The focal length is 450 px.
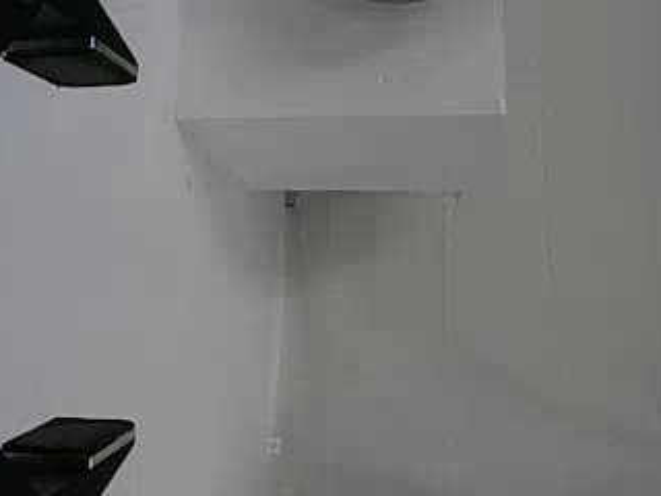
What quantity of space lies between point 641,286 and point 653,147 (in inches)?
13.44

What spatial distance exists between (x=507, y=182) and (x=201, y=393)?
818mm

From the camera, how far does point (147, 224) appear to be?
51.4cm

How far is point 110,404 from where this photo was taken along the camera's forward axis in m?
0.453

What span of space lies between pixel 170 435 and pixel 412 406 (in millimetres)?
578

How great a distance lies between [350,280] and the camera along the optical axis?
3.467ft

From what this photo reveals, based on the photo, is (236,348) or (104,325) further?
(236,348)

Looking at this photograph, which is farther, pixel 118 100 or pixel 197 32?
pixel 197 32

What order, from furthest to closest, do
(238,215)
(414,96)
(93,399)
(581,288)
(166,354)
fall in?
(581,288), (238,215), (166,354), (414,96), (93,399)

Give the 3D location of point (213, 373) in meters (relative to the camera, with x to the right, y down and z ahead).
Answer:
(-0.180, 0.194, 0.697)

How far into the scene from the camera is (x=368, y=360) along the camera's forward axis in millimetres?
1015

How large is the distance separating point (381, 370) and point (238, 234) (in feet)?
1.518

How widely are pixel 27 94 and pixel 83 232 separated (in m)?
0.121

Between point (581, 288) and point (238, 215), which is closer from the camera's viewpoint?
point (238, 215)

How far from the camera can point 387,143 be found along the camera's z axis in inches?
23.43

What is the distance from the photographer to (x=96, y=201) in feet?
1.409

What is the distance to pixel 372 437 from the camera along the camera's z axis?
984 mm

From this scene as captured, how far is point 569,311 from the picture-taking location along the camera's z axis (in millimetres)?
978

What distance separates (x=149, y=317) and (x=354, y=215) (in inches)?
25.30

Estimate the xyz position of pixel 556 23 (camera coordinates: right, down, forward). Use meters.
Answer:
(0.587, -0.582, 1.123)

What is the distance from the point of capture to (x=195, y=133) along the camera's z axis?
23.69 inches

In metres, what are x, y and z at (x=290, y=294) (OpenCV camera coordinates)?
(-0.094, 0.111, 1.068)

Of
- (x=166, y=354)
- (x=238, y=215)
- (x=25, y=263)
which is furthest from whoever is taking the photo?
(x=238, y=215)
